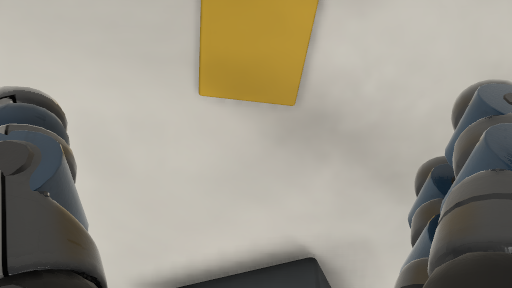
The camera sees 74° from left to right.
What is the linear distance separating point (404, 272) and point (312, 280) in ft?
0.735

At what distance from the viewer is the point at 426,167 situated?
0.120 metres

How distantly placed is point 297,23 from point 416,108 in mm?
97

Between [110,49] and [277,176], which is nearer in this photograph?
[110,49]

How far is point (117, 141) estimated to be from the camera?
0.235 m

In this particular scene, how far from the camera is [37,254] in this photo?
0.058 meters

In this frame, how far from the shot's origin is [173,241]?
30.3 centimetres

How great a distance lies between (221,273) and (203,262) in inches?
0.96

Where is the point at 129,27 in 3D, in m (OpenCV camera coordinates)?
(-0.069, -0.064, 0.187)

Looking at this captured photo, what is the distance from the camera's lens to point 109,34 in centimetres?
18.9

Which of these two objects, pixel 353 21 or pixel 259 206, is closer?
pixel 353 21

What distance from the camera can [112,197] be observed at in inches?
10.60

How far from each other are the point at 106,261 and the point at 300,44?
27.1cm

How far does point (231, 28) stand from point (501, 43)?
0.150m

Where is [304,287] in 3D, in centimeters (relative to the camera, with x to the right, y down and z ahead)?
(4.2, 12.3, 29.4)

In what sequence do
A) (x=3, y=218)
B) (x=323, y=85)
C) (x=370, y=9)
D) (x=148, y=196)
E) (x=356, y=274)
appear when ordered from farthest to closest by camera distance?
(x=356, y=274)
(x=148, y=196)
(x=323, y=85)
(x=370, y=9)
(x=3, y=218)

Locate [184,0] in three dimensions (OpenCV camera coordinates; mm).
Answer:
(-37, -75, 178)

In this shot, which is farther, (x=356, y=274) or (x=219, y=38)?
(x=356, y=274)

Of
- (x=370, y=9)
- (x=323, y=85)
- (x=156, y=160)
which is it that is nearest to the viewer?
(x=370, y=9)

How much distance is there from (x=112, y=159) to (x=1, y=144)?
17.5cm

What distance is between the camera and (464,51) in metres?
0.193

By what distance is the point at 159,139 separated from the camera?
0.767 ft

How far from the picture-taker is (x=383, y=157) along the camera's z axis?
24.2 centimetres
